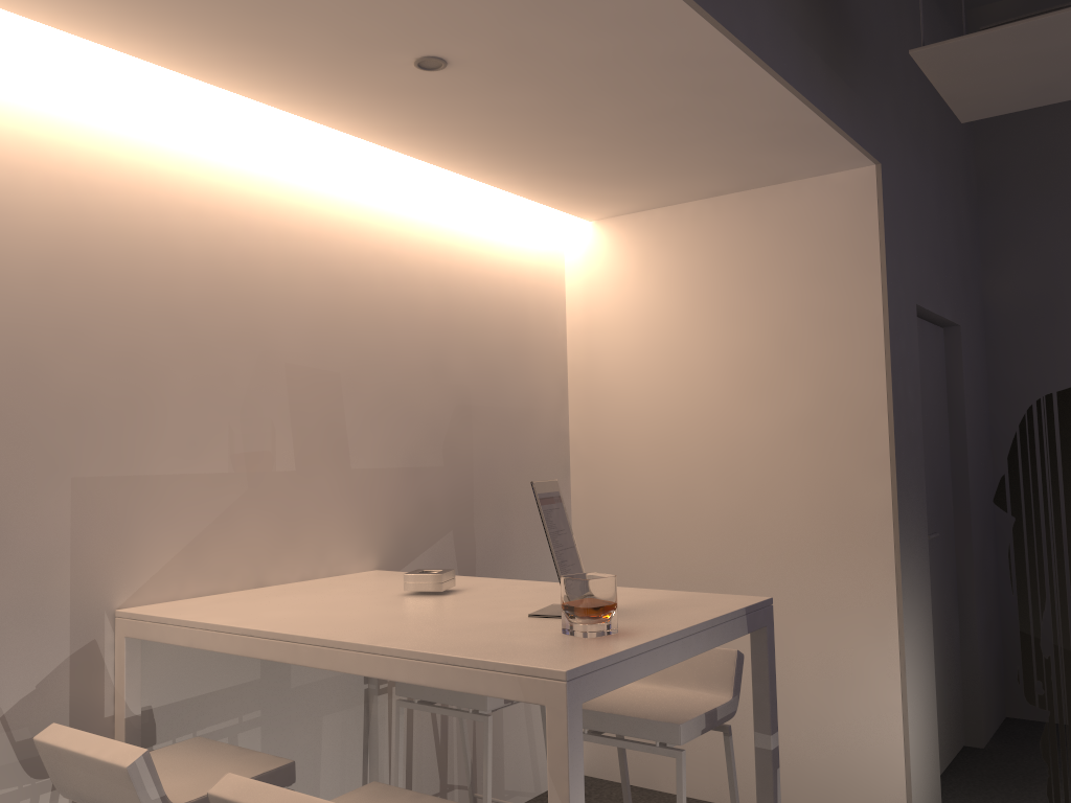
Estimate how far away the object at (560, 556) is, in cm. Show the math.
Opposite edges: (556, 480), (555, 617)
Physical span ≈ 34.7 cm
Span in the image = √((556 − 555)² + (617 − 480)²) = 137 px
Focal length ≈ 930 px
Depth = focal length × physical span / span in the image = 930 × 34.7 / 137 = 235.6 cm
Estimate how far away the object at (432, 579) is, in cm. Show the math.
Opposite edges: (403, 580), (455, 580)
Physical span ≈ 15.4 cm
Span in the image = 455 − 403 = 52 px
Depth = focal length × physical span / span in the image = 930 × 15.4 / 52 = 275.4 cm
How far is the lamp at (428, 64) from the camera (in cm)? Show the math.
Opposite edges: (414, 63), (447, 63)
Physical span ≈ 9.5 cm
Span in the image = 447 − 414 = 33 px
Depth = focal length × physical span / span in the image = 930 × 9.5 / 33 = 267.7 cm
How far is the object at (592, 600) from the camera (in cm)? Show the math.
Opposite edges: (589, 572), (589, 637)
Physical span ≈ 14.3 cm
Span in the image = 637 − 572 = 65 px
Depth = focal length × physical span / span in the image = 930 × 14.3 / 65 = 204.6 cm
